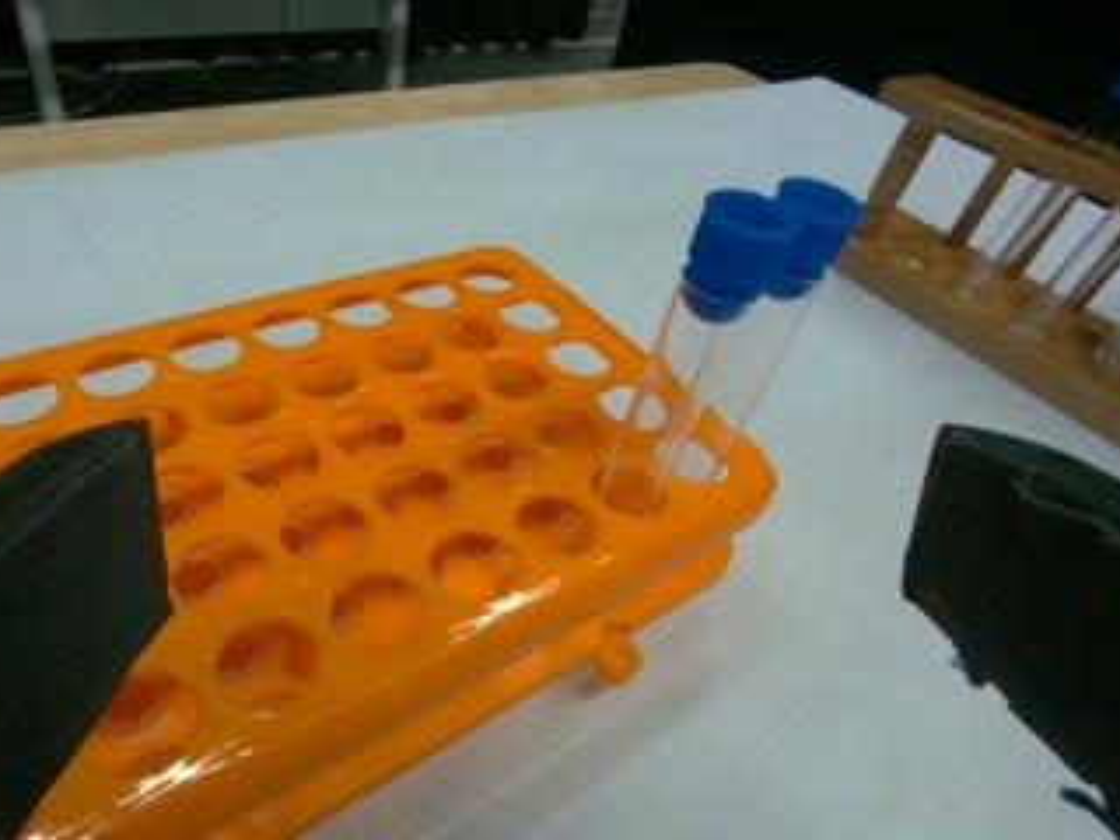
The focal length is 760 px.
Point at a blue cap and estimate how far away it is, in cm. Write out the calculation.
Position in the image: (747, 229)
Endpoints: (693, 314), (762, 196)
Size in pixels = sqrt((762 - 693)**2 + (314 - 196)**2) = 137 px
Real size ~ 2.3 cm
Distance from the camera = focal length * real size / size in pixels = 760 * 2.3 / 137 = 12.8 cm
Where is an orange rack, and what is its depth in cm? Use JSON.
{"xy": [383, 407], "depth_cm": 18.9}
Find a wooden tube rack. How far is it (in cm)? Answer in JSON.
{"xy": [908, 257], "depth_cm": 36.6}
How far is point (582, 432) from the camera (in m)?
0.194
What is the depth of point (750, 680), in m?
0.201
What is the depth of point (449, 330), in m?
0.222
